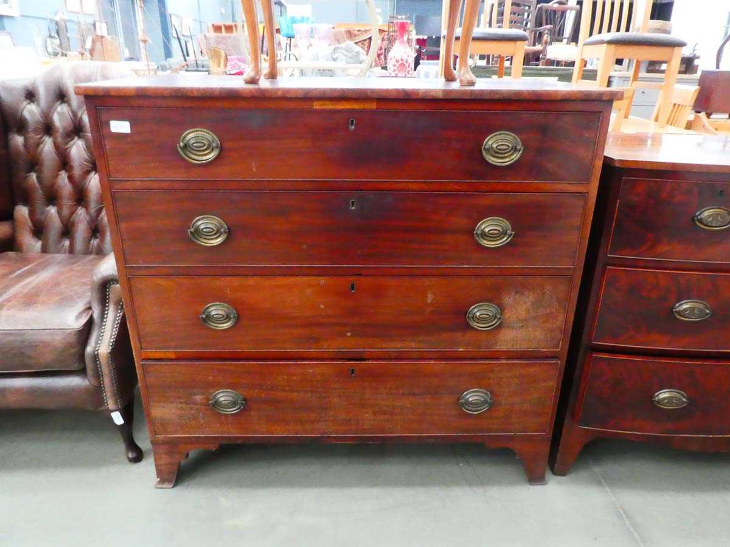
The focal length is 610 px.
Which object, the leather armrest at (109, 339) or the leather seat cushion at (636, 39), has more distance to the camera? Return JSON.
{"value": "leather seat cushion"}
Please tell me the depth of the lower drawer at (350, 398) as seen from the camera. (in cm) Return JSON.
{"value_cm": 147}
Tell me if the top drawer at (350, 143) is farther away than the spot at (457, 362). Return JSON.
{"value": false}
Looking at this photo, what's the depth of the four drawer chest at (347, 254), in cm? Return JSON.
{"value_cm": 131}
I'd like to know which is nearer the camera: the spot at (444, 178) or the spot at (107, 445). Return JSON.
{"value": "spot at (444, 178)"}
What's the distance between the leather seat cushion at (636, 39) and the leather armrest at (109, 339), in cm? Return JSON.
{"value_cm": 231}
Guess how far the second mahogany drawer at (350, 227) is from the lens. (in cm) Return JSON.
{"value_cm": 129}
